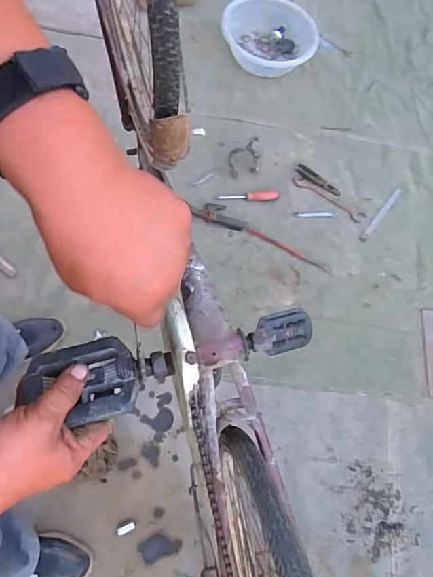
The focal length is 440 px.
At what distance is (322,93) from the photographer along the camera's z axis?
1.506 meters

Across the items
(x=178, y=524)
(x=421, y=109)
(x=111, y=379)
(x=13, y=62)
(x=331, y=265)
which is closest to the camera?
(x=13, y=62)

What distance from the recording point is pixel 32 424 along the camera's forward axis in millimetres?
326

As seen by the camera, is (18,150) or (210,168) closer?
(18,150)

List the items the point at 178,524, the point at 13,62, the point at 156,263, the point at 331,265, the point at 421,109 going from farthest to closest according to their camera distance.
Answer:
1. the point at 421,109
2. the point at 331,265
3. the point at 178,524
4. the point at 156,263
5. the point at 13,62

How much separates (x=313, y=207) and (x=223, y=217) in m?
0.279

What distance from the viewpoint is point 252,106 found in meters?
1.472

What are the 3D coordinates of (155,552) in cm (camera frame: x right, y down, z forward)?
(-13.8, 60.0, 100.2)

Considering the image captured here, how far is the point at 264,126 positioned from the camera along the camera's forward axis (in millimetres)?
1437

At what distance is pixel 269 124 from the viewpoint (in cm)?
144.4

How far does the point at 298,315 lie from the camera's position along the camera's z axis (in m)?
0.739

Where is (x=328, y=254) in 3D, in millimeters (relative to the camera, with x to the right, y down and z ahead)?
(330, -101, 1296)

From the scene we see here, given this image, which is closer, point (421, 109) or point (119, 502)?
point (119, 502)

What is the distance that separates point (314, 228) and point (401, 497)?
75.1cm

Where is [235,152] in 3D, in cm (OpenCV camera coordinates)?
(6.0, -42.4, 137.4)

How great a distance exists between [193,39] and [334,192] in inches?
31.41

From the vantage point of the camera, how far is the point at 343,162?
1.392 metres

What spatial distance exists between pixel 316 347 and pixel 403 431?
11.69 inches

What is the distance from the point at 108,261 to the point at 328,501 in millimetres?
1017

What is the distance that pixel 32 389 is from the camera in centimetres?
37.5

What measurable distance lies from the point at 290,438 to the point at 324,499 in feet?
0.512

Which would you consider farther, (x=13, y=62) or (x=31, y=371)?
(x=31, y=371)

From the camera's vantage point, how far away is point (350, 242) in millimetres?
1309
